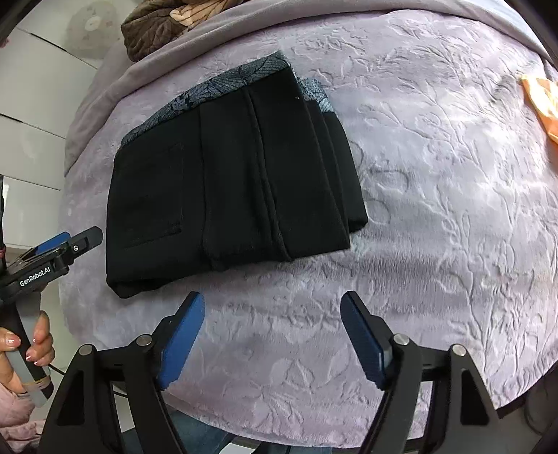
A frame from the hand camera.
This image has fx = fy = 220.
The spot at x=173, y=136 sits 19.7 centimetres from the camera.
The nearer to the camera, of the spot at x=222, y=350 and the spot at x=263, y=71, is the spot at x=263, y=71.
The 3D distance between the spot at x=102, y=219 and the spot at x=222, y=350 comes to 30.7 centimetres.
